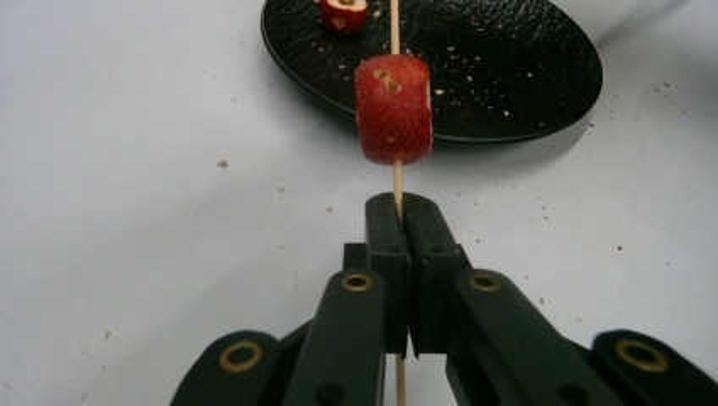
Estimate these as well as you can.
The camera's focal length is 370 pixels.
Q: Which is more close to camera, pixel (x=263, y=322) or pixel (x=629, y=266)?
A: pixel (x=263, y=322)
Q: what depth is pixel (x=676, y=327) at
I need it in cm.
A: 14.7
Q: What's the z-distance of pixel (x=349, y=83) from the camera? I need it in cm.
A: 19.8
